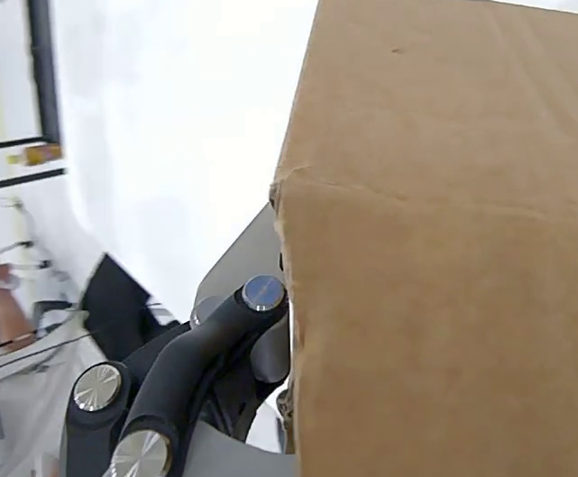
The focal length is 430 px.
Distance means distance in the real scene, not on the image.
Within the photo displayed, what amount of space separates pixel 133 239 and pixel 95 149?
137mm

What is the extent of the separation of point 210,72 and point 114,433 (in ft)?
1.157

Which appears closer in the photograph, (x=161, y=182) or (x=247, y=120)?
(x=247, y=120)

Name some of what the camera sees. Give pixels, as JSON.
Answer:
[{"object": "cardboard", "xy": [534, 289]}]

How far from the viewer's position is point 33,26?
1256 mm

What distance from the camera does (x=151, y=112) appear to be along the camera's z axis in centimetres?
46.9

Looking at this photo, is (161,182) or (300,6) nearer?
(300,6)

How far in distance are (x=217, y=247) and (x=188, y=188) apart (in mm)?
70

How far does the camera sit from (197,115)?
0.411m

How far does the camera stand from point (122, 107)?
0.509 metres

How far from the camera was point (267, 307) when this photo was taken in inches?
3.46

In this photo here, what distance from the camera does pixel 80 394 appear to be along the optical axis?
0.080 meters

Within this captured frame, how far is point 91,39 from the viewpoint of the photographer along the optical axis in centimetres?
51.2

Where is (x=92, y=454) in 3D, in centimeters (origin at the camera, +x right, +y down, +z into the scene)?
(-3.2, 3.4, 7.5)

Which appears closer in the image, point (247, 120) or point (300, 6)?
point (300, 6)

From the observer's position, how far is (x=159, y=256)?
558 mm

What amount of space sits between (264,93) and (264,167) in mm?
63

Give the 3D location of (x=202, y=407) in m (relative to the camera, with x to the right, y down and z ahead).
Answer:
(-0.015, 0.028, 0.078)
